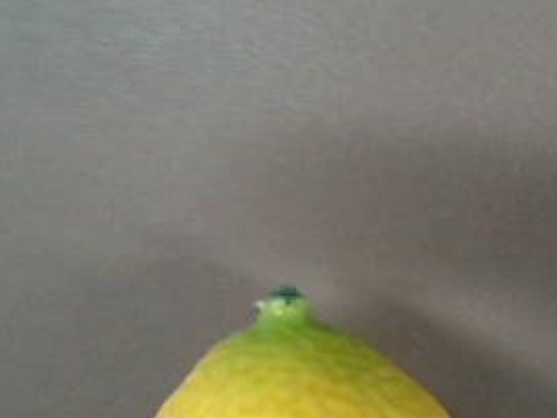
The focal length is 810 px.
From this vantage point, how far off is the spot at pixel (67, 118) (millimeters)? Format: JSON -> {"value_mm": 178}
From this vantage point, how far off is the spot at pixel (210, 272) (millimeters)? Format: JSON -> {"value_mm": 178}
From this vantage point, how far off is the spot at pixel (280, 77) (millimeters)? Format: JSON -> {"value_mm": 170}
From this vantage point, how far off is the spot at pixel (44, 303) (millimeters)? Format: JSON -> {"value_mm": 185}
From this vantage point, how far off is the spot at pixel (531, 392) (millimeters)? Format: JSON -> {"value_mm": 170}
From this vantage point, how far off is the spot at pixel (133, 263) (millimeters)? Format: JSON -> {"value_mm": 180}
